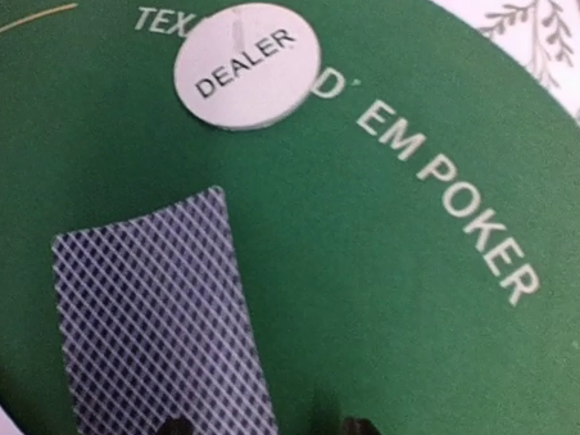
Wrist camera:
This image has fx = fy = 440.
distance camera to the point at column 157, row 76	14 centimeters
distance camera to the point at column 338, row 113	13 centimeters
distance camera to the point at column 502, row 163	12 centimeters
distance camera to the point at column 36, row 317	13 centimeters
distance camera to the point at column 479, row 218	11 centimeters
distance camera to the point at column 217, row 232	12 centimeters
